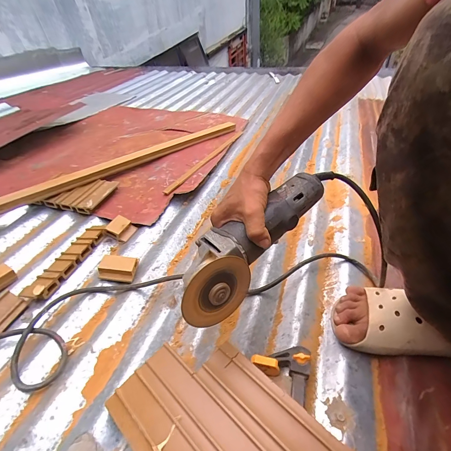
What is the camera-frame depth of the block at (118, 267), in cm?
57.0
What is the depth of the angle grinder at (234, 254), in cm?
39.3
